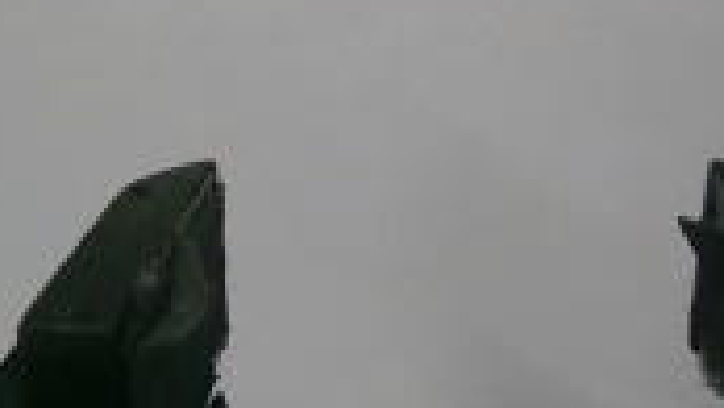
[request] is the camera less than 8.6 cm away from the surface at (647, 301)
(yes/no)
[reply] no
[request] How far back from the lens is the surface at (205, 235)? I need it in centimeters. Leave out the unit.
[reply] 9.2
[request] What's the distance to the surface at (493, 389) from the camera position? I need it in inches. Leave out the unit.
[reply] 6.8
